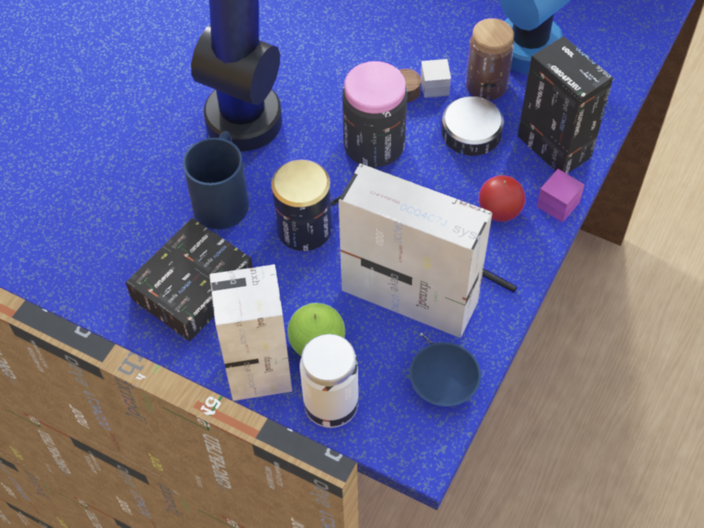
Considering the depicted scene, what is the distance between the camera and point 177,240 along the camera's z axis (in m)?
1.482

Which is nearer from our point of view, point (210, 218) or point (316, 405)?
point (316, 405)

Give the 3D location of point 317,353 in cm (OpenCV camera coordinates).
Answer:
(-3.9, 10.2, 129.9)

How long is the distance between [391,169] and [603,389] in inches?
34.79

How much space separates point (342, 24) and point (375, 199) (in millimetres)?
515

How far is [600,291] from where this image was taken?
237.9 centimetres

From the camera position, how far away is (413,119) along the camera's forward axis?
5.378 ft

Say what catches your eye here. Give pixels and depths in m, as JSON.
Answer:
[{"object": "can", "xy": [302, 204], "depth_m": 1.430}, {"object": "jar", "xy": [374, 114], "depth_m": 1.498}]

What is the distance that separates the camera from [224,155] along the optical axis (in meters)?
1.522

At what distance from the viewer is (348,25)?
173.9 centimetres

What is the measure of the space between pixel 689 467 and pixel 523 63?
0.931 meters

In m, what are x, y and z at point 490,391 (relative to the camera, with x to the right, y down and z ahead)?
(0.170, 0.157, 1.409)

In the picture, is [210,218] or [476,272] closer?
[476,272]

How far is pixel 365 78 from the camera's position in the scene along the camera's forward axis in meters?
1.510

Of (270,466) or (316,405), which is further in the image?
(316,405)

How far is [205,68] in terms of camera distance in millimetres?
1508

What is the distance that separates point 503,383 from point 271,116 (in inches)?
35.45

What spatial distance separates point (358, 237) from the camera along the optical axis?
1.363 metres
